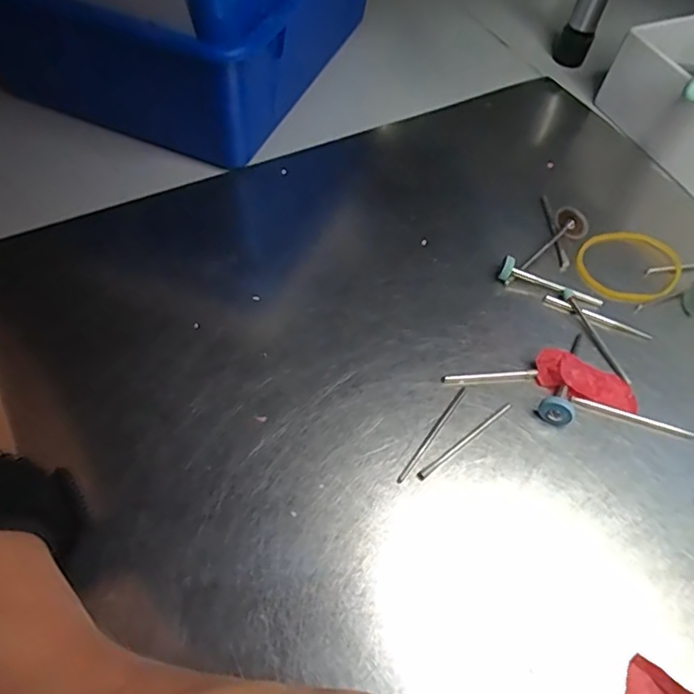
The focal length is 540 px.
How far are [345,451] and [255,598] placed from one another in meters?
0.05

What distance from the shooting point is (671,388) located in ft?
0.67

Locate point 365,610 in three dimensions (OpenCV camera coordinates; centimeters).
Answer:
(0.5, 7.7, 15.7)

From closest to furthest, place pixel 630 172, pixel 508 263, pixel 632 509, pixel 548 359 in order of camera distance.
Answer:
pixel 632 509
pixel 548 359
pixel 508 263
pixel 630 172

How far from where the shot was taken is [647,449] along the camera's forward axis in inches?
7.45

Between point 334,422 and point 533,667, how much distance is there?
0.09m

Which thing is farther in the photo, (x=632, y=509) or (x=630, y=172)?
(x=630, y=172)

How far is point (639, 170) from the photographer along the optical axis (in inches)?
11.41

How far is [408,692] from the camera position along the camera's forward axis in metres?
0.15

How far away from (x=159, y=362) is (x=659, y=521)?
235 mm

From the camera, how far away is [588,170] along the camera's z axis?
31.9cm

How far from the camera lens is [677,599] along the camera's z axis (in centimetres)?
16.2

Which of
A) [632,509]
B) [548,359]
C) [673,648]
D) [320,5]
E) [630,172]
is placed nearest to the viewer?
[673,648]

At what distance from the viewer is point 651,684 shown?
15.0 centimetres

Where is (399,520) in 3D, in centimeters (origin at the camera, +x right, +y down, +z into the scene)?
(1.6, 5.5, 17.0)

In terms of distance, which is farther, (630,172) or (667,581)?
(630,172)

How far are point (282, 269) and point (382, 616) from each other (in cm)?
20.1

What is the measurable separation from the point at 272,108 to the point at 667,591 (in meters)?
0.25

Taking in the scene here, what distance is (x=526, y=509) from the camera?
175mm

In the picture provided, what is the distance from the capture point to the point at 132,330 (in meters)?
0.27

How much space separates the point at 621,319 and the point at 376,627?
0.15 meters

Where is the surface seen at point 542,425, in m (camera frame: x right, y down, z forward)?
(0.070, 0.028, 0.191)

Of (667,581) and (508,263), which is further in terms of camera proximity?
(508,263)
